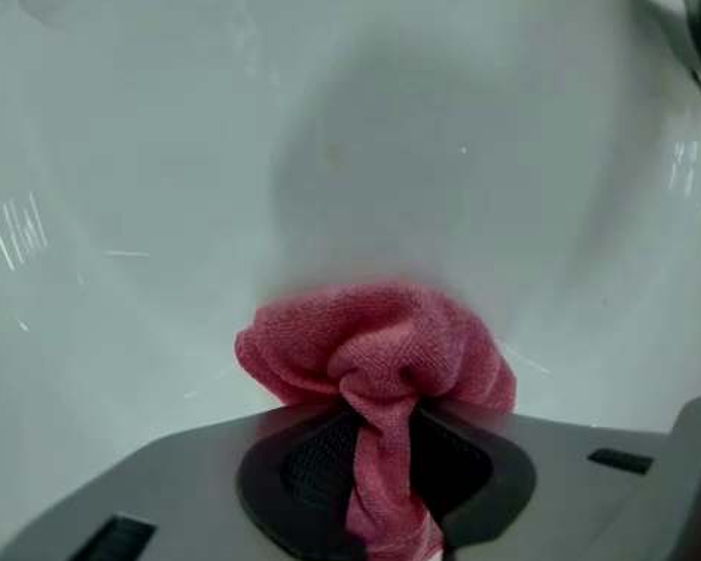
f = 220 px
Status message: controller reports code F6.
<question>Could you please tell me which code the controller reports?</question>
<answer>The controller reports code F6.</answer>
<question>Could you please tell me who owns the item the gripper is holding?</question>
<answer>The photo can't show that.</answer>
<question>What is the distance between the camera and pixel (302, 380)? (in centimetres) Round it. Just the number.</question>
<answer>10</answer>
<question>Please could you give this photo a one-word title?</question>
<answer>Wiping</answer>
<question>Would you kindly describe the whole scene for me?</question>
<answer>A gripper with grey and black fingers is pinching a bunched pink cloth. Behind it is a smooth, glossy, pale surface with bright reflections and soft shadows.</answer>
